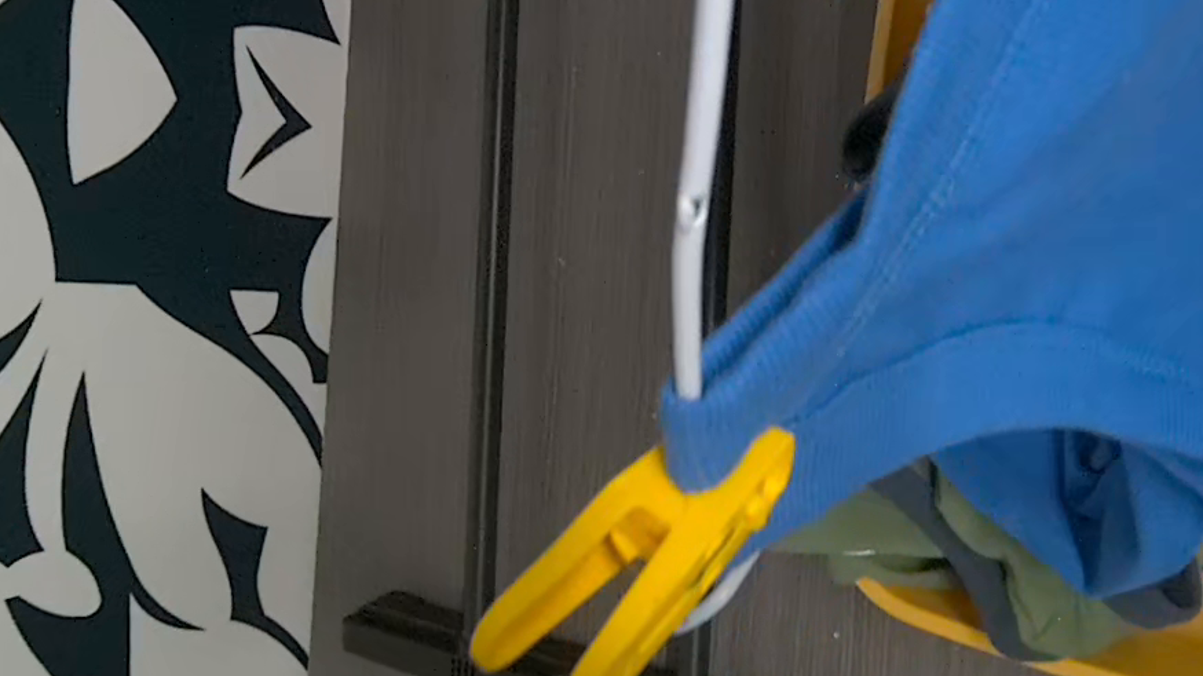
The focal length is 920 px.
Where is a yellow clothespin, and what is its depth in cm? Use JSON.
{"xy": [648, 523], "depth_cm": 14.5}
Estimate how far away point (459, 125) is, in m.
0.626
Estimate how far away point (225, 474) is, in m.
0.646
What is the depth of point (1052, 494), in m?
0.312
